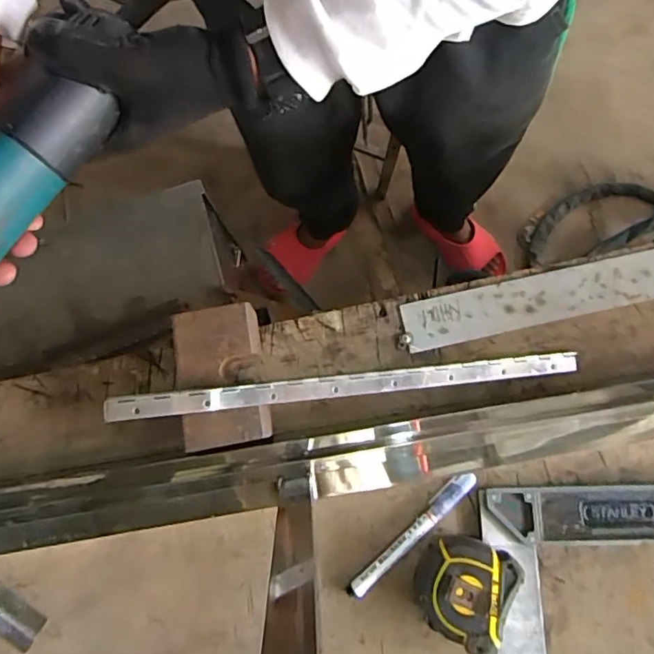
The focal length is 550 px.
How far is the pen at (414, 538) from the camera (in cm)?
45.5
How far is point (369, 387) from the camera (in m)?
0.439
